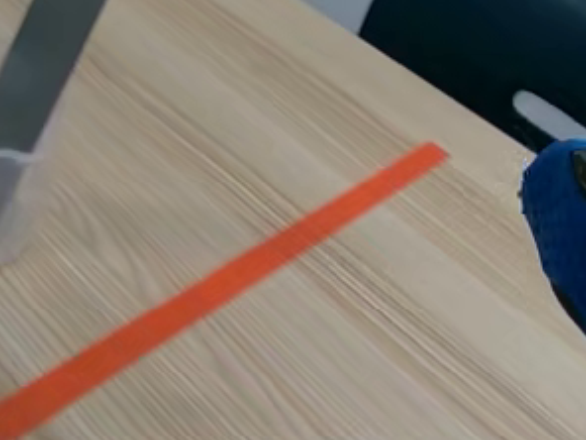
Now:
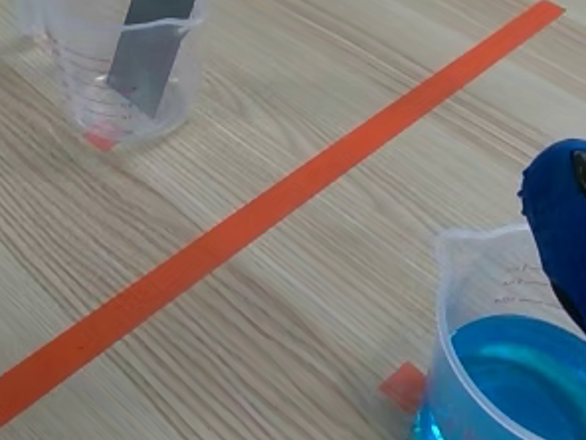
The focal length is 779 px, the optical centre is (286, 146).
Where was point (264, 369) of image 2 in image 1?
out of view
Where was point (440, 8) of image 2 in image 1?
[323, 141]
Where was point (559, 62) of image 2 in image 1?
[436, 214]
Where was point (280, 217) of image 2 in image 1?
[109, 374]
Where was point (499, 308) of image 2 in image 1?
out of view
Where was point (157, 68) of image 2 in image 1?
out of view
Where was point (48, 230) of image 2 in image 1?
out of view
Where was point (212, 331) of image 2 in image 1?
out of view
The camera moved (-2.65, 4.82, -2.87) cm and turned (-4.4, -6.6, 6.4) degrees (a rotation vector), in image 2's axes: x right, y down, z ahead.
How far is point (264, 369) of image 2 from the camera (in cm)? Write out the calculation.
Match in image 1: out of view, so can't triangulate
Depth ≈ 34.1 cm
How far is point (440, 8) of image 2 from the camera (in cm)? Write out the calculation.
Match in image 1: (323, 141)
Lens distortion: small
Without the rotation = (323, 141) rotated by (4.4, 6.6, -6.4) degrees = (410, 71)
Disparity in y = 71 - 8 = 63 px
Pixels from centre = 71 - 146 = -75 px
Depth = (focal length · move down - pixels from centre · move ahead) / disparity = (779 · 4.82 - (-75) · (-2.87)) / 63 = (3754.78 - 215.25) / 63 = 3539.53 / 63 = 56.2 cm
